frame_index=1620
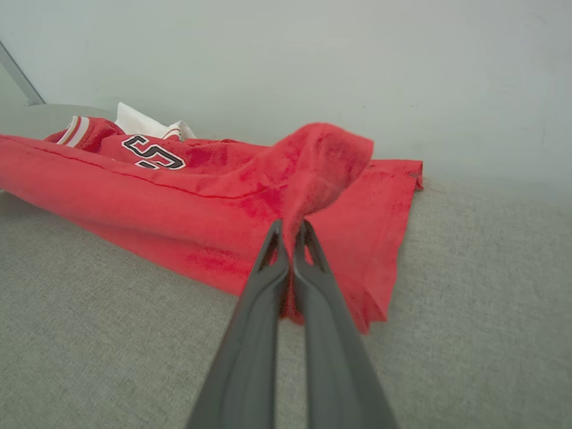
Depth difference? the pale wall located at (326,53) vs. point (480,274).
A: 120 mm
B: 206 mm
B: 206 mm
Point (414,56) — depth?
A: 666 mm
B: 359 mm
B: 359 mm
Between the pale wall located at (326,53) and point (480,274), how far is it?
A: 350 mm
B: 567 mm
A: 350 mm
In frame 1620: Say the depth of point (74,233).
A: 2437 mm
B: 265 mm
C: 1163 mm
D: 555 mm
B: 265 mm
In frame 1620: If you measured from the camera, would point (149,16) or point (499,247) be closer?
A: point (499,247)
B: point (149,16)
A: point (499,247)
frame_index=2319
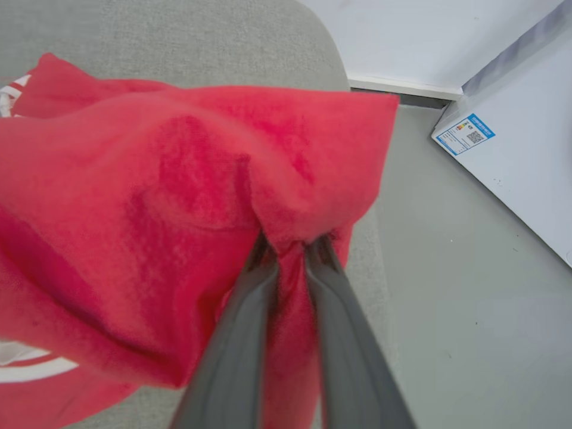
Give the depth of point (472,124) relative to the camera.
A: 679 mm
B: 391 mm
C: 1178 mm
A: 679 mm
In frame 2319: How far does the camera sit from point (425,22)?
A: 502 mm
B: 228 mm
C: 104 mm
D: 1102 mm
A: 502 mm
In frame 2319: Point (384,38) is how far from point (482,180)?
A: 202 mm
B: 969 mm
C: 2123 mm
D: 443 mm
D: 443 mm
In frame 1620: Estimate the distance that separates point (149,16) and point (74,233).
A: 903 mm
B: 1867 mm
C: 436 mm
C: 436 mm
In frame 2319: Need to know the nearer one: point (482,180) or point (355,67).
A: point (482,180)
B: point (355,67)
B: point (355,67)
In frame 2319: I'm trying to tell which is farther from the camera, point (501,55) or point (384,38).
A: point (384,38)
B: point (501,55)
B: point (501,55)
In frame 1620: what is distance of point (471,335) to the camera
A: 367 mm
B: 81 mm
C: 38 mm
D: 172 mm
D: 172 mm
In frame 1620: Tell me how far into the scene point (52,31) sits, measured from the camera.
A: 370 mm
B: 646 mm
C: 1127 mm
B: 646 mm
